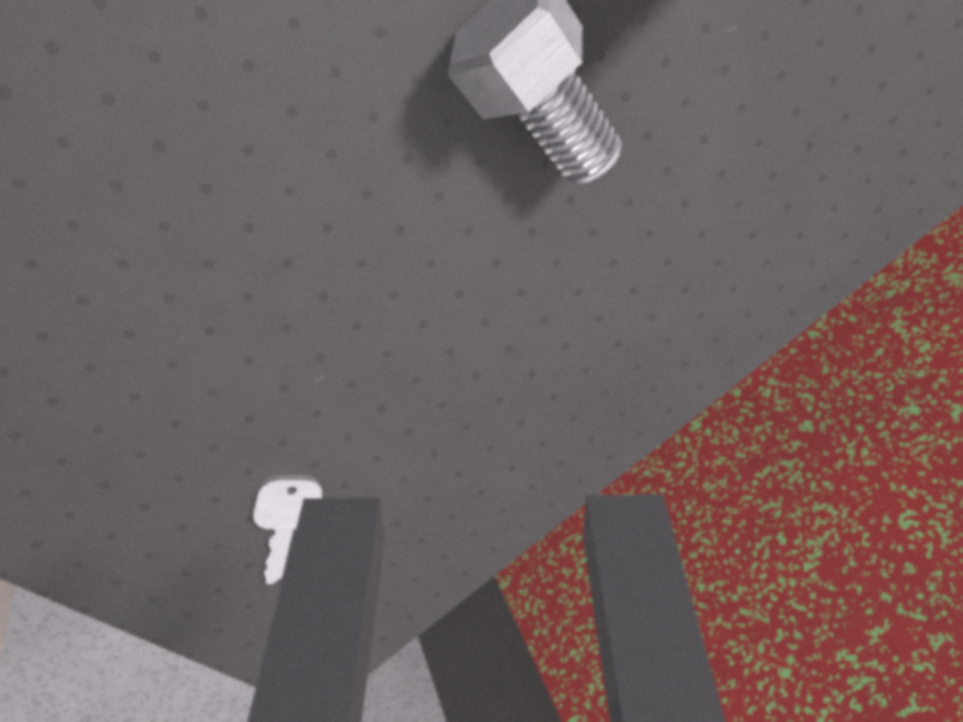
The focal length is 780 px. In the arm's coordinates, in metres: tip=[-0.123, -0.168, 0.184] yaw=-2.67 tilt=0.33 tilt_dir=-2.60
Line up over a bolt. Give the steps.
Bolt: at (530, 72)
Going straight down, the gripper lands at: (346, 232)
Offset right in the picture ≈ 0.046 m
Offset up in the picture ≈ 0.050 m
Picture right, in the arm's axes = (cos(yaw), sin(yaw)) = (cos(-2.67), sin(-2.67)) = (-0.891, -0.454)
Picture up, in the arm's axes = (-sin(yaw), cos(yaw)) = (0.454, -0.891)
Move = offset right * picture right + offset up * picture up = 0.046 * (-0.891, -0.454) + 0.050 * (0.454, -0.891) = (-0.018, -0.065) m
New position = tip + move = (-0.123, -0.168) + (-0.018, -0.065) = (-0.141, -0.233) m
Distance to move = sqrt((-0.018)^2 + (-0.065)^2) = 0.067 m
Lined up before moving (within 0.02 m)? 0.067 >= 0.02, so no
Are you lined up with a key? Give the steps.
Key: at (282, 515)
Going straight down, the gripper lands at: (346, 232)
Offset right in the picture ≈ -0.035 m
Offset up in the picture ≈ -0.104 m
Picture right, in the arm's axes = (cos(yaw), sin(yaw)) = (cos(-2.67), sin(-2.67)) = (-0.891, -0.454)
Picture up, in the arm's axes = (-sin(yaw), cos(yaw)) = (0.454, -0.891)
Move = offset right * picture right + offset up * picture up = -0.035 * (-0.891, -0.454) + (-0.104) * (0.454, -0.891) = (-0.016, 0.109) m
New position = tip + move = (-0.123, -0.168) + (-0.016, 0.109) = (-0.139, -0.059) m
Distance to move = sqrt((-0.016)^2 + 0.109^2) = 0.110 m
Lined up (within 0.02 m)? 0.110 >= 0.02, so no
